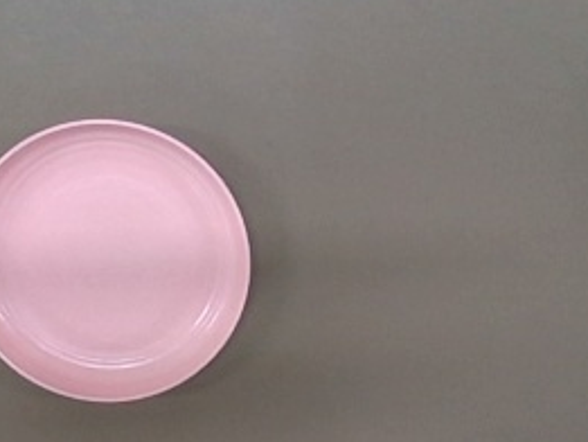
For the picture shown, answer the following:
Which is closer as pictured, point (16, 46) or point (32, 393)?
point (16, 46)

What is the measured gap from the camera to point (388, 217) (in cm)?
62.0

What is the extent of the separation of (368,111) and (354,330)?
15.5 cm

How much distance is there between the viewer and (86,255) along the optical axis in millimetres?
599

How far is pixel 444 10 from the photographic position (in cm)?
59.5

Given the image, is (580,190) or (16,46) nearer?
(16,46)

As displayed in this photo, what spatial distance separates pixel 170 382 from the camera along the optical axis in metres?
0.60

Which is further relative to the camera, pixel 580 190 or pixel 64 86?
pixel 580 190

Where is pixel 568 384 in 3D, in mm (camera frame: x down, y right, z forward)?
(121, 200, 659)

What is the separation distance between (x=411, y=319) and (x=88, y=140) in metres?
0.26

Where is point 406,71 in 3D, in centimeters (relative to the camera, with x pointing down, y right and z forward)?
(-9.9, 7.3, 60.0)

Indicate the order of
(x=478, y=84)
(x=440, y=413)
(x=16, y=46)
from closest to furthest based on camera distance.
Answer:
1. (x=16, y=46)
2. (x=478, y=84)
3. (x=440, y=413)

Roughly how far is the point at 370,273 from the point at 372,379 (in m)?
0.08

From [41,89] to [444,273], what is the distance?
307 millimetres

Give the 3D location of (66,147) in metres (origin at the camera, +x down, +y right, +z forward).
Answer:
(-0.049, -0.153, 0.579)

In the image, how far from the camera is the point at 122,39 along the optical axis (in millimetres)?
576

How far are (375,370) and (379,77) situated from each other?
20.9 centimetres

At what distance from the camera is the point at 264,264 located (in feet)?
2.03

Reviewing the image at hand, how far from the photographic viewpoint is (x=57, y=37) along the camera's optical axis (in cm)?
57.1

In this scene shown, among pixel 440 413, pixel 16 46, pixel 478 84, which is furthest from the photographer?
pixel 440 413

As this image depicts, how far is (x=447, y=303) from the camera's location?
0.64 metres

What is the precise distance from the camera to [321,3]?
1.920 feet

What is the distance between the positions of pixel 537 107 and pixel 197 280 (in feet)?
0.85
